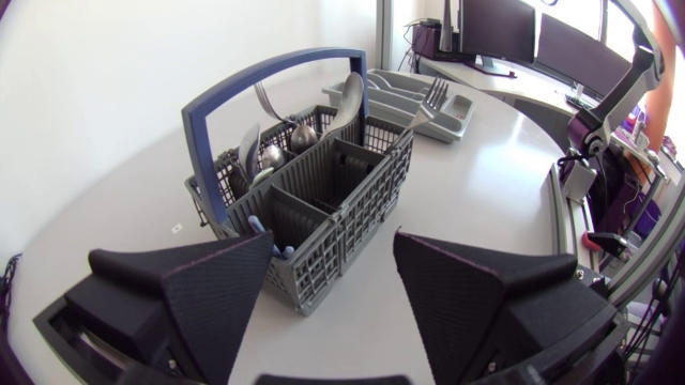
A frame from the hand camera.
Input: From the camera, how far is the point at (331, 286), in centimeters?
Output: Around 23.6cm.
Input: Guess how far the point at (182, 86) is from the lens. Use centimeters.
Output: Around 57.1cm.
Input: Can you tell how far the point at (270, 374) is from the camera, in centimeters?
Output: Around 16.6cm.
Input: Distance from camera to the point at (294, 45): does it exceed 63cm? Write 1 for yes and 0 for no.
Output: 1
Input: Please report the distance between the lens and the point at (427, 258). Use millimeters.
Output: Around 74mm.
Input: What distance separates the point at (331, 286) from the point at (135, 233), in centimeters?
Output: Around 33.4cm.
